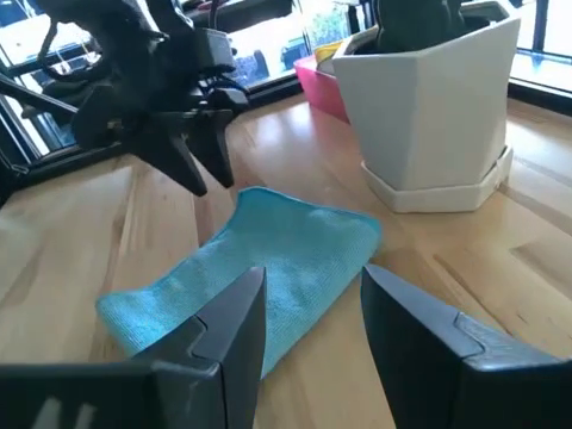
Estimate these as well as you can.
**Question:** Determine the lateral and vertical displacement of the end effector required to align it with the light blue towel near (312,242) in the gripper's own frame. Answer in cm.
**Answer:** Right 1.5 cm, then down 7.7 cm

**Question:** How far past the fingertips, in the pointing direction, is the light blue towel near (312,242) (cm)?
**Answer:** About 19.8 cm

